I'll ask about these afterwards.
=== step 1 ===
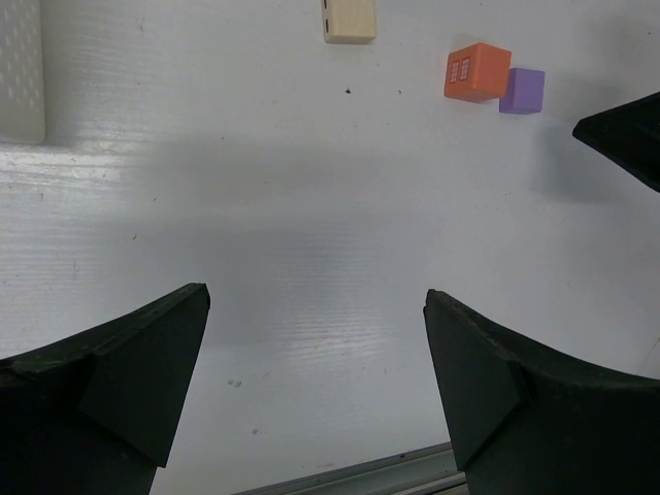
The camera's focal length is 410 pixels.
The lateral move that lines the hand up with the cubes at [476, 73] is 3.9 in right.
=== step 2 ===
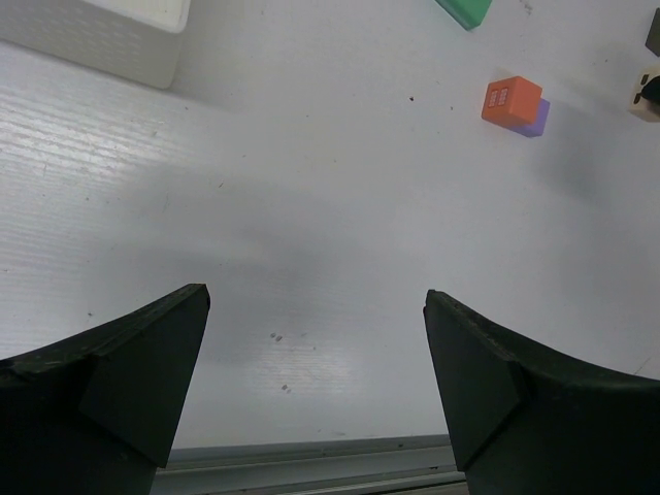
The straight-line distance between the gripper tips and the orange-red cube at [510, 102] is 9.9 in.
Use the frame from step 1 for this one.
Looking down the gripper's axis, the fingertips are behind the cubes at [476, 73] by 6.8 in.
